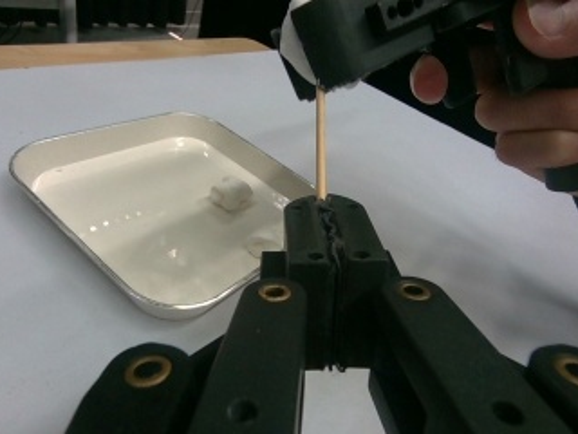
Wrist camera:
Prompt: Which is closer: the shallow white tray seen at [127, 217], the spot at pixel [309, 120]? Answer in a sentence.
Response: Between the shallow white tray seen at [127, 217] and the spot at pixel [309, 120], the one more in the foreground is the shallow white tray seen at [127, 217].

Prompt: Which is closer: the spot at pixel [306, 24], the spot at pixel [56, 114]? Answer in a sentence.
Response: Between the spot at pixel [306, 24] and the spot at pixel [56, 114], the one more in the foreground is the spot at pixel [306, 24].

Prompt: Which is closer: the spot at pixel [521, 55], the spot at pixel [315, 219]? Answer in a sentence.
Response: Between the spot at pixel [521, 55] and the spot at pixel [315, 219], the one more in the foreground is the spot at pixel [315, 219].

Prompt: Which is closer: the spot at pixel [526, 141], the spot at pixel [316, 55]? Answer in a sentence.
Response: Between the spot at pixel [526, 141] and the spot at pixel [316, 55], the one more in the foreground is the spot at pixel [316, 55].

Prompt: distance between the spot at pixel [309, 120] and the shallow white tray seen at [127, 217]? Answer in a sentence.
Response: The actual distance between the spot at pixel [309, 120] and the shallow white tray seen at [127, 217] is close to 240 mm.

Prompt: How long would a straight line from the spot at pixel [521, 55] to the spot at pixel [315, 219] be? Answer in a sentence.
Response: The distance separating the spot at pixel [521, 55] and the spot at pixel [315, 219] is roughly 98 mm.

